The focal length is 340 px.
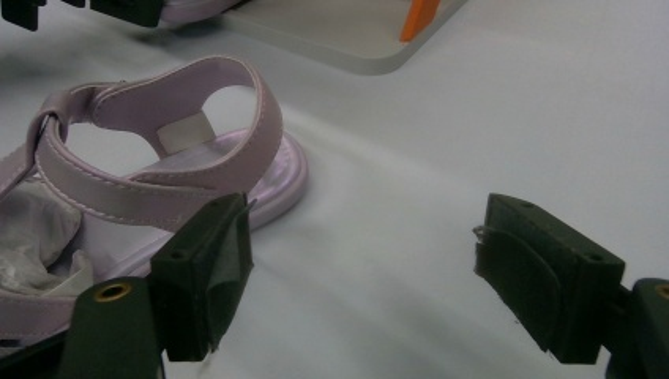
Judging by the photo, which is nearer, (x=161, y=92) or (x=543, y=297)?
(x=543, y=297)

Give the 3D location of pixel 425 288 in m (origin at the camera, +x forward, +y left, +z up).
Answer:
(0.133, -0.035, -0.038)

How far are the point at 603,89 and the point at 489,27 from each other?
91 millimetres

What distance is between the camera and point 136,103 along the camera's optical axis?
0.137m

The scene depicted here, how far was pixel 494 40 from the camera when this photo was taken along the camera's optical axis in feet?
0.799

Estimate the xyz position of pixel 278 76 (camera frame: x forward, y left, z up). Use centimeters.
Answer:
(22.8, 3.7, 7.5)

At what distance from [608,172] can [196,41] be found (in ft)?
0.915

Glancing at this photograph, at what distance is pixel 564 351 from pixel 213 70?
0.473 ft

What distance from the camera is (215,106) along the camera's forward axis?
0.211 meters

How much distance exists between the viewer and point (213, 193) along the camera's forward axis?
0.365 ft

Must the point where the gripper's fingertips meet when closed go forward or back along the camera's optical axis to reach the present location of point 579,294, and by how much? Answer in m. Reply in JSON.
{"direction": "back", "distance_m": 0.047}

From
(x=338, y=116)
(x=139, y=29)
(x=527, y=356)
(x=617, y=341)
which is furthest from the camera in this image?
(x=139, y=29)

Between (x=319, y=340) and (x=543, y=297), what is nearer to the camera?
(x=543, y=297)

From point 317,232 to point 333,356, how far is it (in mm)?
51

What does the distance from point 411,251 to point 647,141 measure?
0.473 ft

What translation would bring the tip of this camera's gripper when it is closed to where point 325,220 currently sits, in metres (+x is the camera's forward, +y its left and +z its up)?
(0.042, 0.012, -0.007)

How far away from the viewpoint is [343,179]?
0.169 meters

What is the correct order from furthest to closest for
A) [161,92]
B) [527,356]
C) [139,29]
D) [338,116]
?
1. [139,29]
2. [338,116]
3. [161,92]
4. [527,356]

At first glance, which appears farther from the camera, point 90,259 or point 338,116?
point 338,116

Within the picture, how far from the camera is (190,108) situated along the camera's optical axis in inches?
6.06

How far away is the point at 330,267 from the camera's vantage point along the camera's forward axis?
0.460 feet

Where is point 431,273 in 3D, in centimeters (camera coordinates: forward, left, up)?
(13.6, -3.9, -3.4)

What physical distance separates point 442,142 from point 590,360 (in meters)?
0.128

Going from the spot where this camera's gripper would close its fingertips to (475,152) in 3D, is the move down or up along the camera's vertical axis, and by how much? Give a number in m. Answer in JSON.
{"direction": "up", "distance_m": 0.026}

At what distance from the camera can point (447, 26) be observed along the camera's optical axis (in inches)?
10.21

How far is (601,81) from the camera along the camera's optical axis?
8.24 inches

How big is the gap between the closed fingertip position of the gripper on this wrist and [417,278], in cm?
4.4
